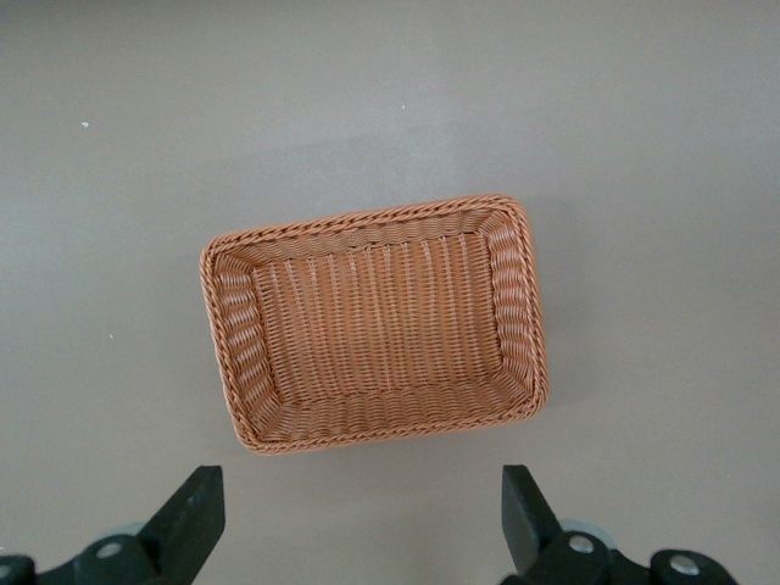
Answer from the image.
1. How far is it, along the gripper's heading, from the fingertips to the brown basket at (385,323) (cm)? Answer in JSON.
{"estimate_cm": 39.4}
